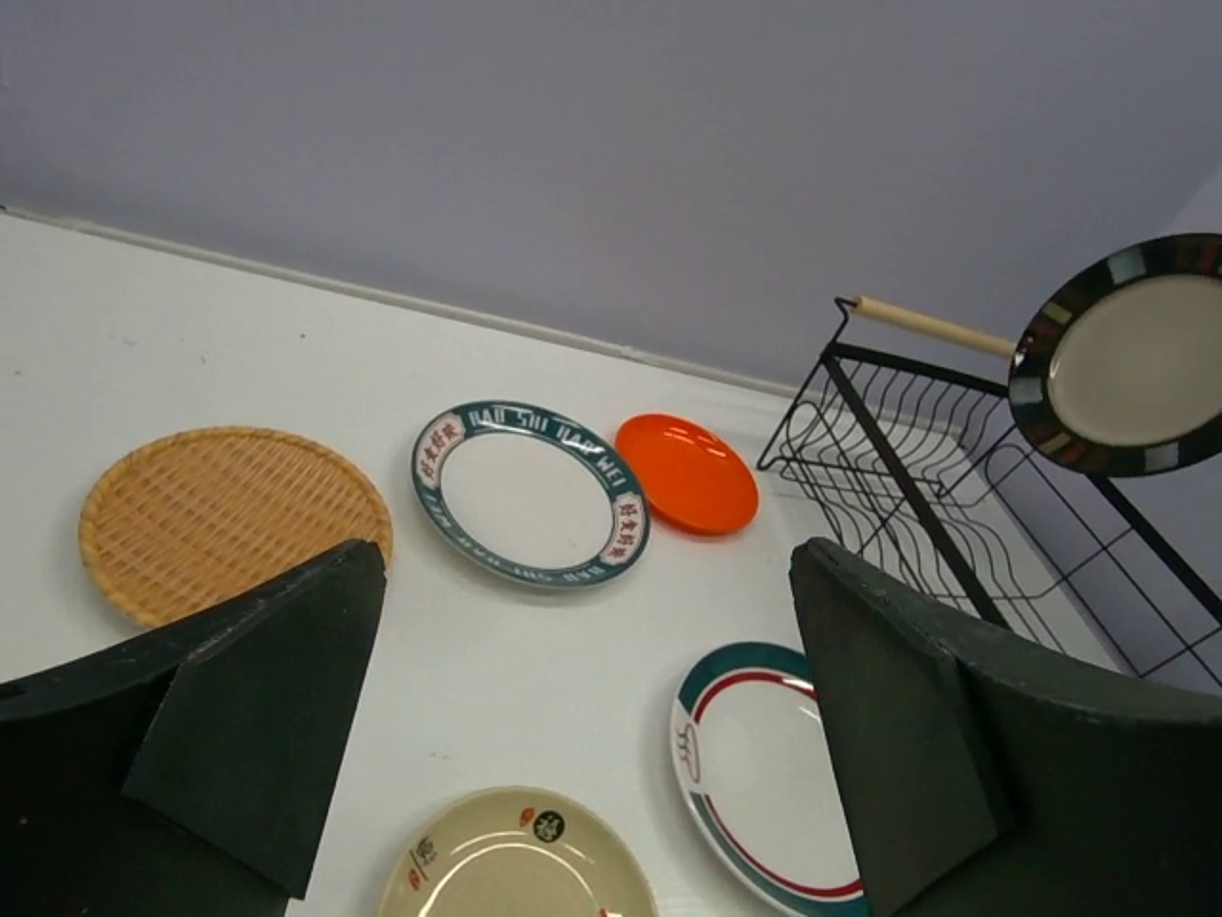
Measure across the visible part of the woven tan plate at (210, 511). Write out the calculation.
Physical span ≈ 17.2 cm
Edge pixels: (82, 553), (363, 476)
Span in pixels = √((363 − 82)² + (553 − 476)²) = 291 px
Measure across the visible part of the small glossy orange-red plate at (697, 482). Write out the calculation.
Physical span ≈ 14.9 cm
Edge pixels: (631, 419), (741, 528)
Span in pixels = √((741 − 631)² + (528 − 419)²) = 155 px
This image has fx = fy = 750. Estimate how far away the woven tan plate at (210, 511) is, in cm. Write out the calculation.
Depth = focal length × physical span / span in pixels = 750 × 17.2 / 291 = 44.3 cm
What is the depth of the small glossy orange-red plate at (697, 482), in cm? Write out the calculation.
Depth = focal length × physical span / span in pixels = 750 × 14.9 / 155 = 72.1 cm
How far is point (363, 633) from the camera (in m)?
0.14
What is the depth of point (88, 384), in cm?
51.5
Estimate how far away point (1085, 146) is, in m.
0.80
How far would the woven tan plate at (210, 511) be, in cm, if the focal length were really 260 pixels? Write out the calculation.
Depth = focal length × physical span / span in pixels = 260 × 17.2 / 291 = 15.4 cm
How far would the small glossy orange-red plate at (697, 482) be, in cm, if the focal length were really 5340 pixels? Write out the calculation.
Depth = focal length × physical span / span in pixels = 5340 × 14.9 / 155 = 513.3 cm
